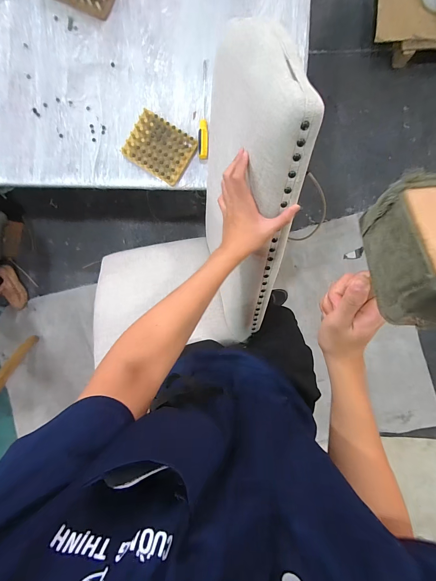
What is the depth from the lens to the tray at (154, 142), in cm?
86.6
